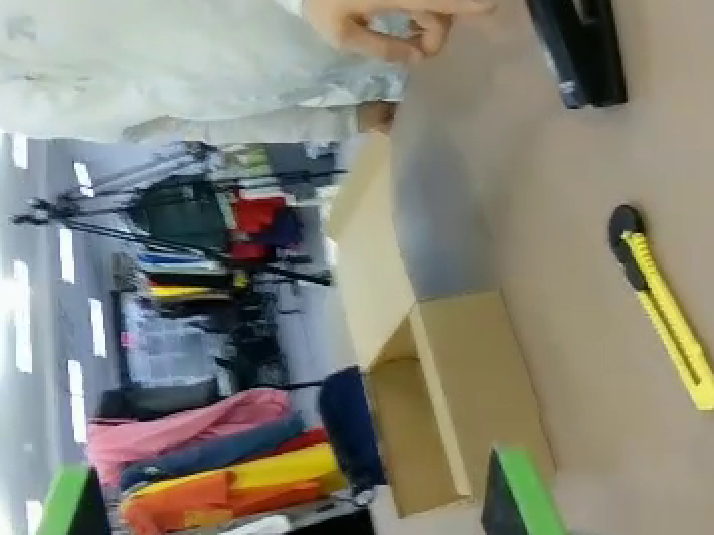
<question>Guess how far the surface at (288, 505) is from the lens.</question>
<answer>approximately 2.198 m</answer>
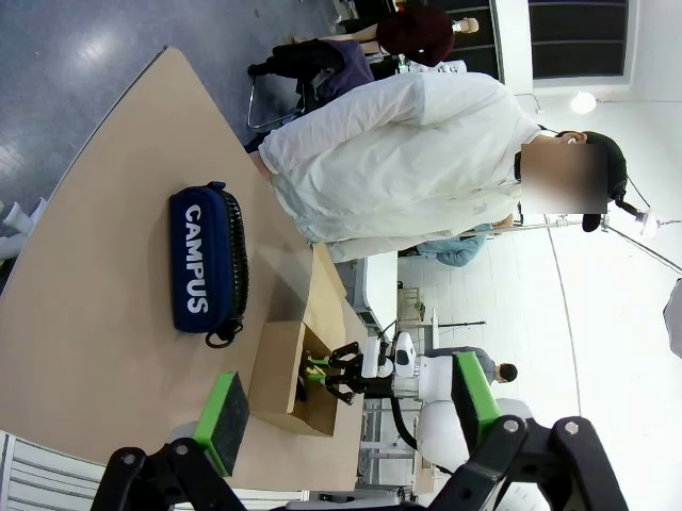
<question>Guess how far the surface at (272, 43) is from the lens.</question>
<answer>approximately 2.769 m</answer>
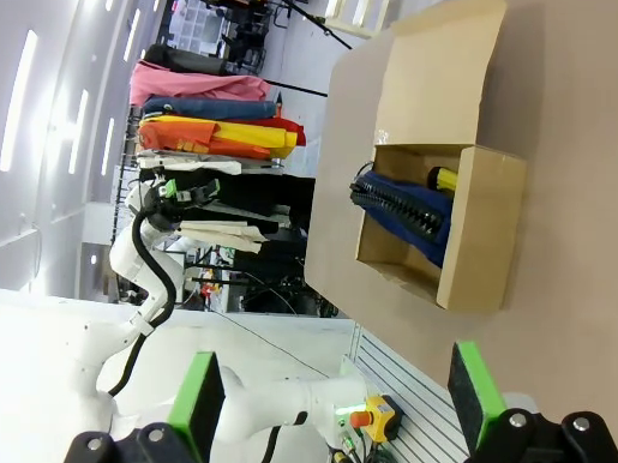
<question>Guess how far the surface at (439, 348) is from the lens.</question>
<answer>approximately 0.579 m</answer>
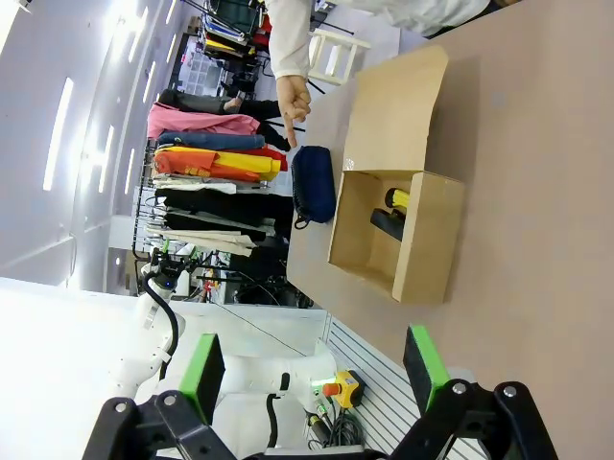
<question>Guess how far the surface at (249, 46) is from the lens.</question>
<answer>approximately 4.134 m</answer>
